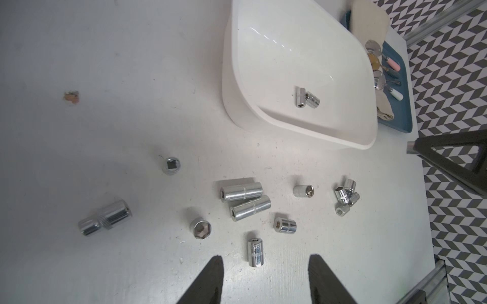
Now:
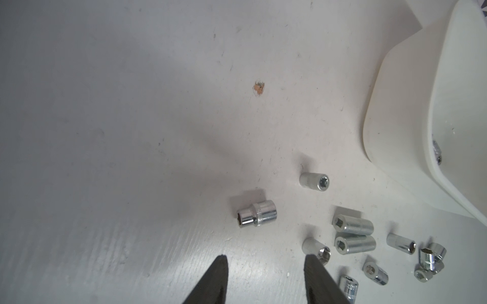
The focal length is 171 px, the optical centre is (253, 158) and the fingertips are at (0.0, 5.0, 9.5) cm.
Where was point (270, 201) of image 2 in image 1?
[120, 201]
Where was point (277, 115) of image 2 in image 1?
[108, 117]
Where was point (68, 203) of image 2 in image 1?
out of view
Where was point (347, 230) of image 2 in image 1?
[229, 198]
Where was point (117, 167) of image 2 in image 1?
out of view
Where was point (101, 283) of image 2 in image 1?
out of view
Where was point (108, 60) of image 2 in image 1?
out of view
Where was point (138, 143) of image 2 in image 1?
out of view
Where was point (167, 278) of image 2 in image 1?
out of view
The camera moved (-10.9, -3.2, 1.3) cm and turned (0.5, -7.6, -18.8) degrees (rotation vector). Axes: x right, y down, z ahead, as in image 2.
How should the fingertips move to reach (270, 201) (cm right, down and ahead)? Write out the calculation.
Match in image 1: (120, 201)
Lens distortion: small
Corrected for the turn = (120, 201) rotated by (-0.5, 7.6, 18.8) degrees = (147, 161)
Parallax in x = 147 − 270 = -123 px
Pixels from centre = 147 − 253 = -106 px
Depth = (focal length × move right − pixels from centre × move ahead) ÷ parallax = (171 × (-10.9) − (-106) × 1.3) ÷ (-123) = (-1863.9 − (-137.8)) ÷ (-123) = -1726.1 ÷ (-123) = 14.0 cm
Right of the camera ≈ 1.4 cm
Down from the camera ≈ 3.3 cm
From the fingertips = (right, down, depth) − fingertips = (1.4, 3.3, 14.0) − (0.0, 5.0, 9.5) = (1.4, -1.7, 4.5) cm
Between the fingers? no
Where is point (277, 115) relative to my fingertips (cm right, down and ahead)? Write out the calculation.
Match in image 1: (108, 117)
Lens distortion: small
Corrected for the turn = (108, 117) rotated by (-0.5, 7.6, 18.8) degrees = (161, 85)
Parallax in x = 161 − 277 = -116 px
Pixels from centre = 161 − 253 = -92 px
Depth = (focal length × move right − pixels from centre × move ahead) ÷ parallax = (171 × (-10.9) − (-92) × 1.3) ÷ (-116) = (-1863.9 − (-119.6)) ÷ (-116) = -1744.3 ÷ (-116) = 15.0 cm
Right of the camera ≈ 2.1 cm
Down from the camera ≈ -3.6 cm
From the fingertips = (right, down, depth) − fingertips = (2.1, -3.6, 15.0) − (0.0, 5.0, 9.5) = (2.1, -8.6, 5.5) cm
Between the fingers? no
